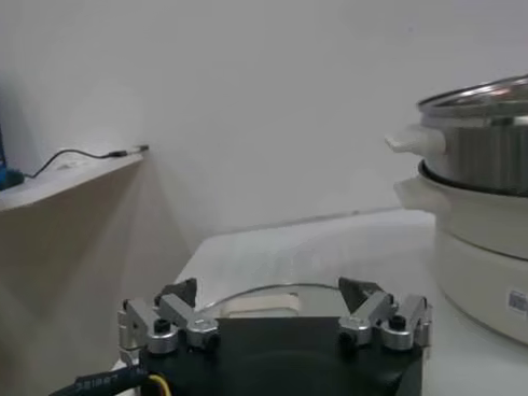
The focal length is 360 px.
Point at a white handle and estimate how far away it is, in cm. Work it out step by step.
Position in the image: (420, 140)
Edges: (387, 135), (445, 144)
Size in the image = √((445 - 387)² + (144 - 135)²) = 59 px
Actual size ≈ 5.9 cm
Depth = focal length × actual size / size in the image = 360 × 5.9 / 59 = 36.0 cm
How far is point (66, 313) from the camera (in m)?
0.911
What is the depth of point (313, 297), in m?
0.457
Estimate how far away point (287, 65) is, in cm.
66.1
